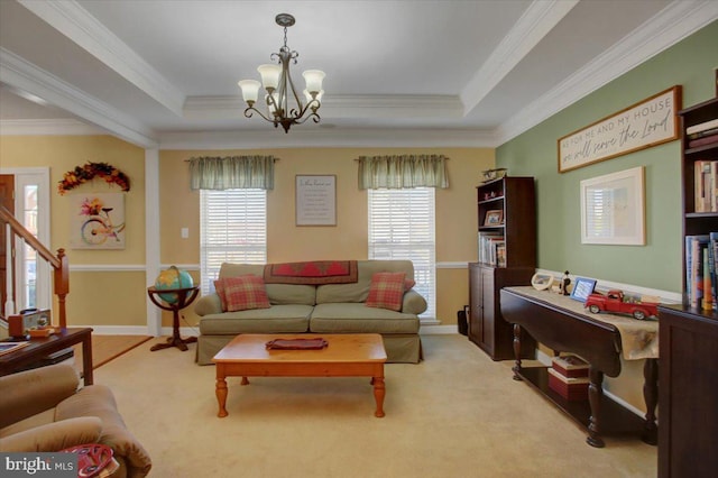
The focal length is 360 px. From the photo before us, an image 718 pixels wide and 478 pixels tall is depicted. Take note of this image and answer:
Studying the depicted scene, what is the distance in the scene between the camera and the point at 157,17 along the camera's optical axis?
246cm

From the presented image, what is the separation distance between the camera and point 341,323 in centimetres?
349

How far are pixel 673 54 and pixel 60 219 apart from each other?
20.2ft

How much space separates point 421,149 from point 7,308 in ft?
14.2

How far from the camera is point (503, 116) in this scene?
156 inches

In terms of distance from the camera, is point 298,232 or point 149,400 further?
point 298,232

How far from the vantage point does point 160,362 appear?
3.57 meters

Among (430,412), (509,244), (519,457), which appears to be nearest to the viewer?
(519,457)

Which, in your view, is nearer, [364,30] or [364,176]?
[364,30]

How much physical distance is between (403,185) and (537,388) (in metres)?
2.61

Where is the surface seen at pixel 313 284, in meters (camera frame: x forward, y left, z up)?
(4.18, 0.53, -0.53)

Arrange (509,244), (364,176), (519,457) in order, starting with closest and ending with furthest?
1. (519,457)
2. (509,244)
3. (364,176)

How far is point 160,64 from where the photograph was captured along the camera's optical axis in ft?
10.3

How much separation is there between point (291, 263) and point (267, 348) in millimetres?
1701

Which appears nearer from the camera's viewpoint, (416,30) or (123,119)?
(416,30)

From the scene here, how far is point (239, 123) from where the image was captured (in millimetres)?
4156

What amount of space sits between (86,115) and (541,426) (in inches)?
179

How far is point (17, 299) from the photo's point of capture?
14.4 feet

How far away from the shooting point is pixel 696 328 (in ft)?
4.76

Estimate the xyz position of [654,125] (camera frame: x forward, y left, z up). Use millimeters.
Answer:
(2258, -1853, 714)

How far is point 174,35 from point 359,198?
252 centimetres

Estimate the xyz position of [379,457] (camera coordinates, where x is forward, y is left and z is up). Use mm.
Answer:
(2027, -117, -1228)

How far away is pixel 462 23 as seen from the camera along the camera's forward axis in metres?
2.57
